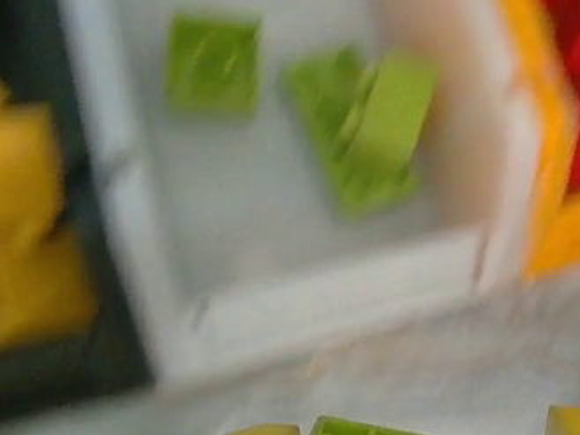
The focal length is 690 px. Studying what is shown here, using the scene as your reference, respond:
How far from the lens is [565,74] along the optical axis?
258 mm

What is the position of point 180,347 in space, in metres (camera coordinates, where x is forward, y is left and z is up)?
(0.208, 0.031, -0.037)

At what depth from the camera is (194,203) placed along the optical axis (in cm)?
25.8

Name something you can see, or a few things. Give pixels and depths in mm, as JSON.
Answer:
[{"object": "white container", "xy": [272, 286], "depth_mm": 211}]

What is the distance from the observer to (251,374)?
250mm

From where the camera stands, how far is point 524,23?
7.86 inches

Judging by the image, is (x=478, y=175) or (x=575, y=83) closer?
(x=478, y=175)

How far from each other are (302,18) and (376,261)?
11.4 cm

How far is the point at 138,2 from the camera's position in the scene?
0.271 m

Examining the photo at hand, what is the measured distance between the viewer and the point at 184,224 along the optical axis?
0.256 meters

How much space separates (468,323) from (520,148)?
0.089 metres

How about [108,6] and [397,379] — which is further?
[397,379]

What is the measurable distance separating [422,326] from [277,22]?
132mm

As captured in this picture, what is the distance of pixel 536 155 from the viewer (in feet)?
0.652

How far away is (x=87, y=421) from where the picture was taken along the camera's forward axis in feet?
0.795

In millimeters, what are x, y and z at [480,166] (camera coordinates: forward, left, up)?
(218, -62, 17)

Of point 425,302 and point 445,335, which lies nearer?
point 425,302

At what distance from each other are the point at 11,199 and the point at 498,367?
176 mm
